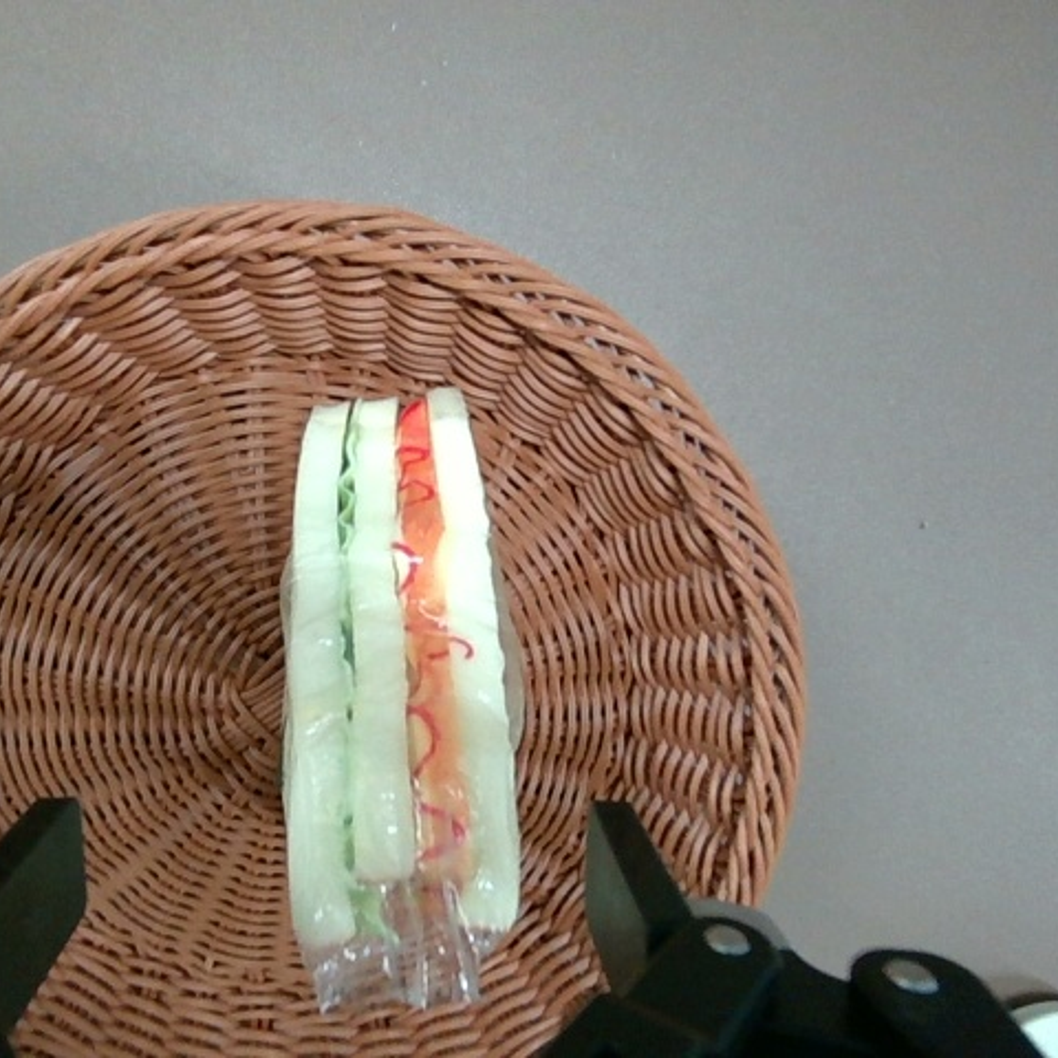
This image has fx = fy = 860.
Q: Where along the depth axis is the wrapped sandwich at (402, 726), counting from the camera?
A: about 18.6cm
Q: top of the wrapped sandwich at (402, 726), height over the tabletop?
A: about 13.8cm
